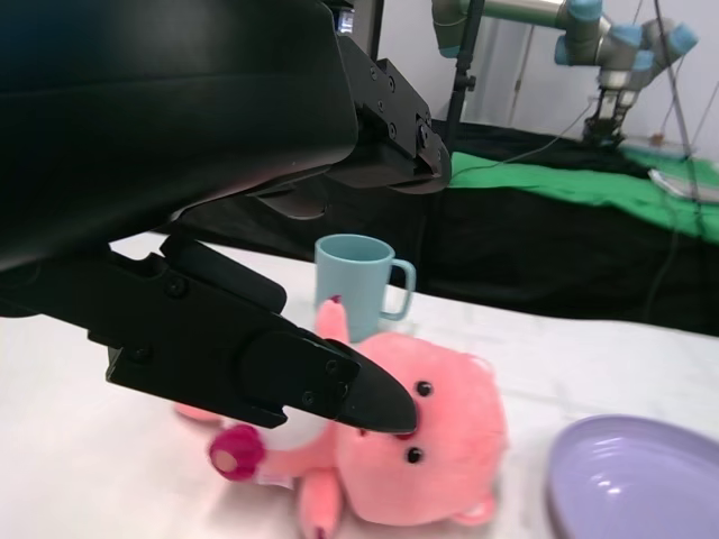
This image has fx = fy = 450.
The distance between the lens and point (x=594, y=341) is 21 inches.
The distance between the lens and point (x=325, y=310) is 13 inches.
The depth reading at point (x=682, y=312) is 32 inches.
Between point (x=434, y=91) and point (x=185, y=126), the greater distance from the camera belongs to point (x=434, y=91).
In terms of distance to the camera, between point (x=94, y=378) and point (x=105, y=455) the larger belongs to point (x=94, y=378).
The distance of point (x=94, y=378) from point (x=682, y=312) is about 37 inches.
